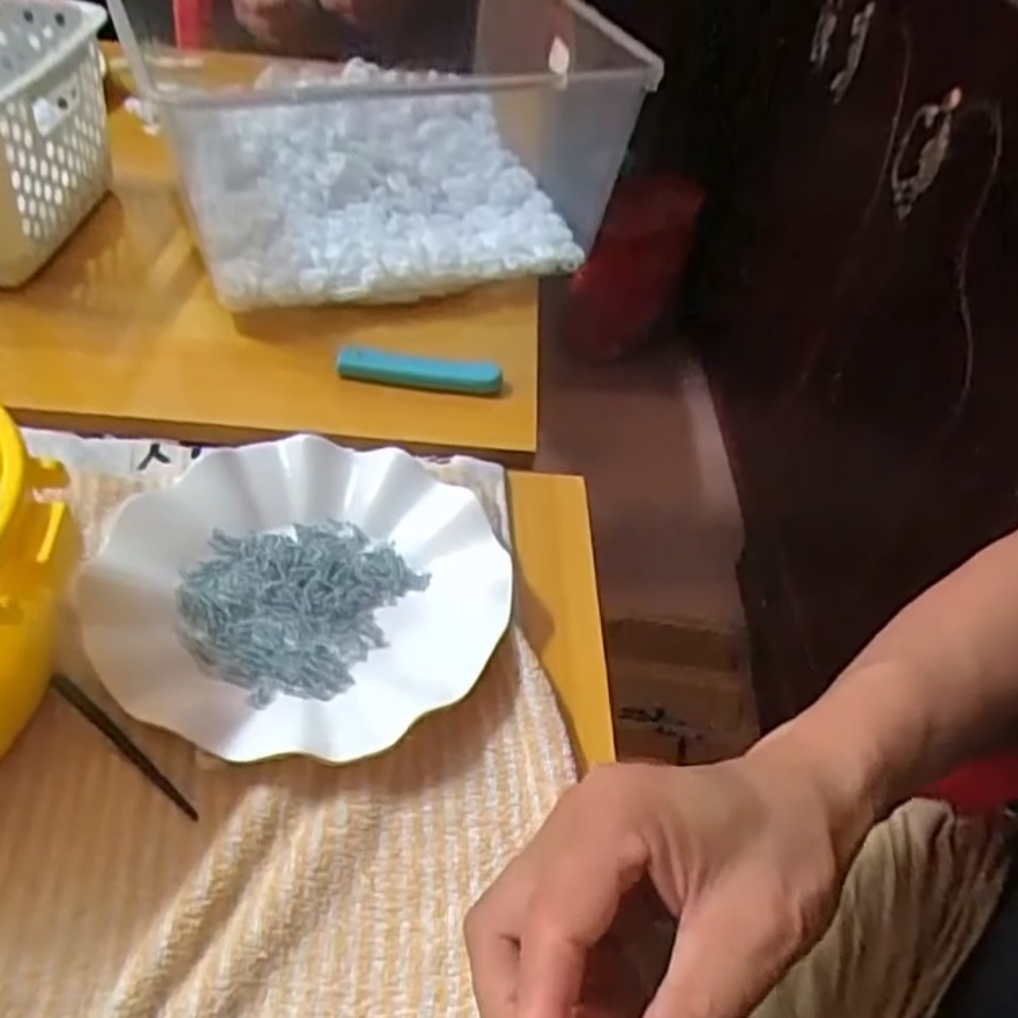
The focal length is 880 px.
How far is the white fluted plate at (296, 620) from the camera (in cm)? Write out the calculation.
Edges: (76, 597), (513, 597)
Actual size ≈ 19.9 cm
Apparent size = 513 - 76 = 437 px
Depth = focal length * actual size / apparent size = 880 * 19.9 / 437 = 40.1 cm
